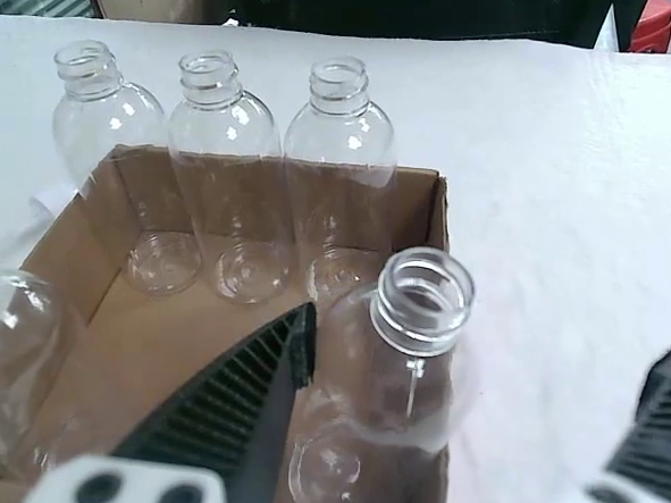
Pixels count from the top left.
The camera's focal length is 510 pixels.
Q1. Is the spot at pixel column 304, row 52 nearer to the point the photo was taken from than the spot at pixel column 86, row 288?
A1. no

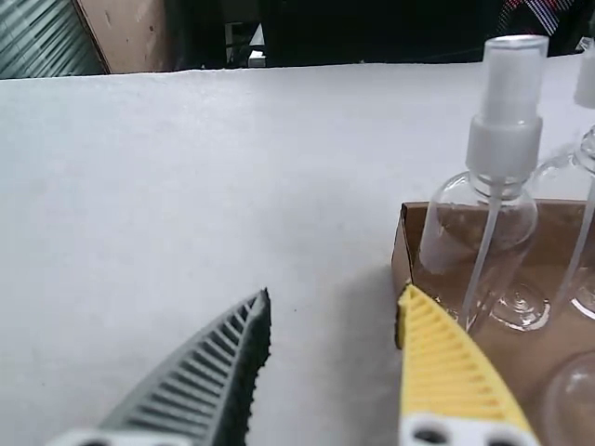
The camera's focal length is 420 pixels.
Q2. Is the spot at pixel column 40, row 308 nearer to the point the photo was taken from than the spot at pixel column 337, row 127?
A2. yes

